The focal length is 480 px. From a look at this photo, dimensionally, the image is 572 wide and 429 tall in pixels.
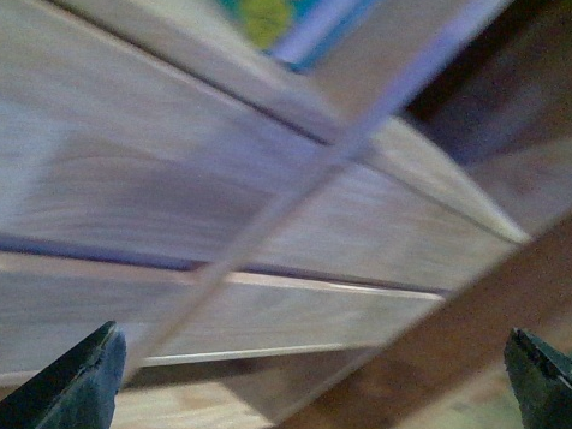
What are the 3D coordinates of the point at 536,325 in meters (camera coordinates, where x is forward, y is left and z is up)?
(0.891, -0.466, -0.206)

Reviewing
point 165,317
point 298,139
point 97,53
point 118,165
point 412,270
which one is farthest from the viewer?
point 412,270

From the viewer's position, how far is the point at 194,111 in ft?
0.855

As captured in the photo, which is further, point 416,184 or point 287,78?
point 416,184

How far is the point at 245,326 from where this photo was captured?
535 millimetres

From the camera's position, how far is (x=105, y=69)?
0.217 m

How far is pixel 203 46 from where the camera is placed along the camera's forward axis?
23.5cm

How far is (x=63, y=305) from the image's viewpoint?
1.096 feet

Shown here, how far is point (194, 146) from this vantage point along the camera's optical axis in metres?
0.279

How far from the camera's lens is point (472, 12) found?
1.018 feet

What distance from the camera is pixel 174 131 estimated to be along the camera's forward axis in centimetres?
26.4

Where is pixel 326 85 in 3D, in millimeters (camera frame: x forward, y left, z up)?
(352, -29, 92)

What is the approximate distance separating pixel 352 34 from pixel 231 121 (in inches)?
4.88

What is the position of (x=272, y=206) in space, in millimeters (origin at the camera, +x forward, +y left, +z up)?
(367, 11, 6)

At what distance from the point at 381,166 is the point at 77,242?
0.246m

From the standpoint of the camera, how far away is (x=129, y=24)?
208 millimetres

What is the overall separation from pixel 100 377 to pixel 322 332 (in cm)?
62.4

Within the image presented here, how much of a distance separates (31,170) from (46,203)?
2.6cm

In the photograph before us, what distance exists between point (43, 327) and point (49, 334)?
0.013 metres

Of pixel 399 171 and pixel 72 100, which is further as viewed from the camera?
pixel 399 171

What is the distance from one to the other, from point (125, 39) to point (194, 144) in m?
0.077

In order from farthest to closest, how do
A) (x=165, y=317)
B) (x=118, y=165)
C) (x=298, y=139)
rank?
(x=165, y=317)
(x=298, y=139)
(x=118, y=165)

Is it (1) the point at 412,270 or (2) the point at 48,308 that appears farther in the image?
(1) the point at 412,270
